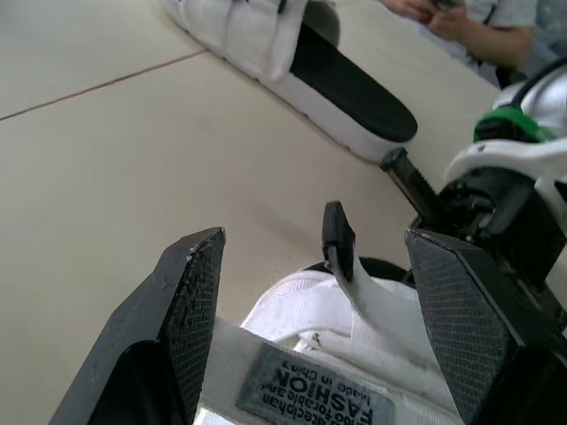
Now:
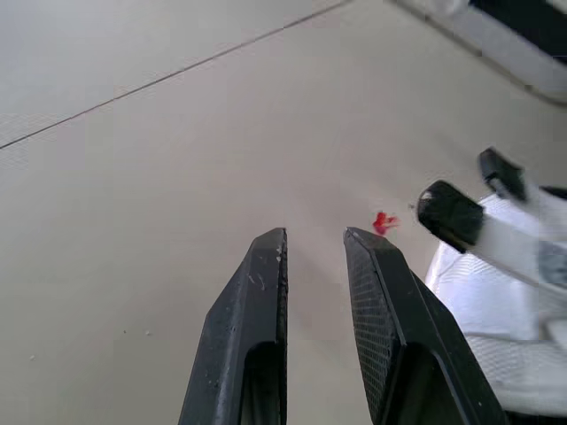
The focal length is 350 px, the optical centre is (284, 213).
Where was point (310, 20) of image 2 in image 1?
[126, 85]
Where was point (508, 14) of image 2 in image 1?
[324, 83]
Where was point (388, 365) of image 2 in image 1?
on the gripper
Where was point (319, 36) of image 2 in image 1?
[133, 103]
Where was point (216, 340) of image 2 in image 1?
on the gripper
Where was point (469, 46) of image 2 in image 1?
[295, 109]
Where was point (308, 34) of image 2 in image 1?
[121, 100]
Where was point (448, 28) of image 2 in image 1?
[276, 92]
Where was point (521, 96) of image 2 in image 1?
[341, 157]
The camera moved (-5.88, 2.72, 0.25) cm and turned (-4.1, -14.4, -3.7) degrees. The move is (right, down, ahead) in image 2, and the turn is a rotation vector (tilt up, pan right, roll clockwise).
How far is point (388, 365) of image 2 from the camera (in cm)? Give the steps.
Same point in image 1: it moves with the camera, so can't triangulate
Estimated depth ≈ 6.0 cm
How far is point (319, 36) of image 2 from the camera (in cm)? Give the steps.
Same point in image 1: (133, 103)
Lens distortion: small
Corrected for the turn = (133, 103) rotated by (4.1, 14.4, 3.7) degrees = (234, 77)
Parallax in x = 234 − 319 = -85 px
Pixels from centre = 234 − 284 = -50 px
Depth = (focal length × move right − pixels from centre × move ahead) / parallax = (350 × (-5.88) − (-50) × 0.25) / (-85) = (-2058 − (-12.5)) / (-85) = -2045.5 / (-85) = 24.1 cm
